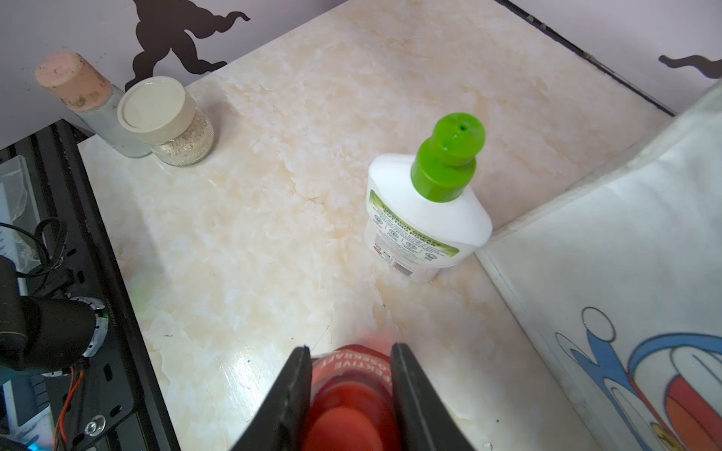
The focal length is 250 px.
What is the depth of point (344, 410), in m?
0.068
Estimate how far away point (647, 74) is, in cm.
38.1
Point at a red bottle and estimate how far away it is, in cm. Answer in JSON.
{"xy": [349, 418], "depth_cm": 6.6}
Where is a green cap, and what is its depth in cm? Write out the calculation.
Position in the image: (445, 163)
Edges: (421, 145), (475, 168)
Span in pixels = sqrt((475 - 421)**2 + (168 - 145)**2) = 59 px
Physical span ~ 3.0 cm
Depth = focal length * physical span / span in pixels = 250 * 3.0 / 59 = 12.7 cm
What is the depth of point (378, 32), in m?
0.433
